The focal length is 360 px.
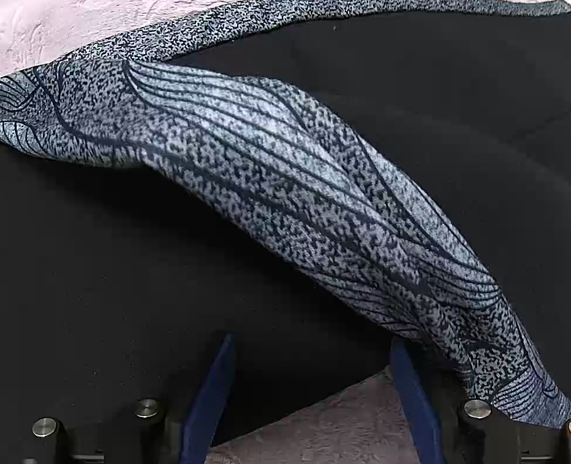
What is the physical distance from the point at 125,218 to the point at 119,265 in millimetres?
19

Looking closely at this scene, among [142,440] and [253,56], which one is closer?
[142,440]

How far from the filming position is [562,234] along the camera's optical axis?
151 millimetres

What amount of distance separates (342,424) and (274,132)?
0.106 m

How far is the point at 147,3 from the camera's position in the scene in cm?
16.0

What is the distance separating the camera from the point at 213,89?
0.375 feet

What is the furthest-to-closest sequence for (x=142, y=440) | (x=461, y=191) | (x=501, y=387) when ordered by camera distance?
(x=461, y=191), (x=501, y=387), (x=142, y=440)

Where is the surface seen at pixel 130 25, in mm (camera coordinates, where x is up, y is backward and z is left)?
(110, -159, 84)

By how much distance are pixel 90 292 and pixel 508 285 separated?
0.183m

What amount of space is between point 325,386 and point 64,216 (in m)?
0.133

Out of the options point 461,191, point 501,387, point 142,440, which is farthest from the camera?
point 461,191

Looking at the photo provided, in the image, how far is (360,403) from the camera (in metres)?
0.124

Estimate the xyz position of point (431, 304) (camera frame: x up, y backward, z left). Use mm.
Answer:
(-22, -104, -45)

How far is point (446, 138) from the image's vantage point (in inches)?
6.06

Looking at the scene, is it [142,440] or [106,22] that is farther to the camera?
[106,22]

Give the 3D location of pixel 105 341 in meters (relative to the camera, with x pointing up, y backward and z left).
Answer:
(-0.045, -0.133, 0.076)

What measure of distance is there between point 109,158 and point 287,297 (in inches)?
3.28

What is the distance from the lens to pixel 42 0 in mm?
157

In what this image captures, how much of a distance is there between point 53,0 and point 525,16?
313 mm

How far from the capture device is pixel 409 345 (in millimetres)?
113

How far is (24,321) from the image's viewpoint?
13.2 cm

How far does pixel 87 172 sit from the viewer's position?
14.3cm
